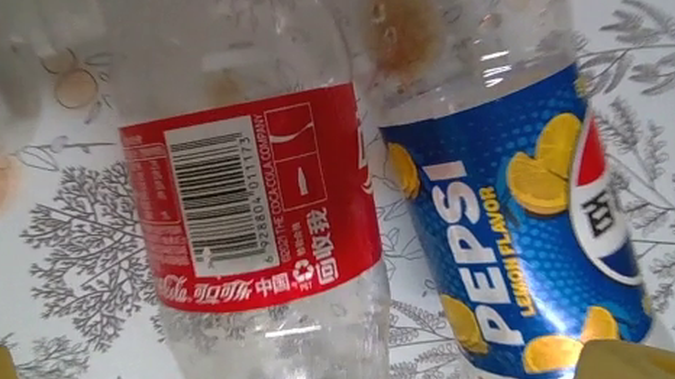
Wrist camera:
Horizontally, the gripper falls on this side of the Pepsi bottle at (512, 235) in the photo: left
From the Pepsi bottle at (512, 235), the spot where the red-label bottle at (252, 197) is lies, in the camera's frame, 6.4 centimeters to the left, 1.1 centimeters up and 2.2 centimeters back.
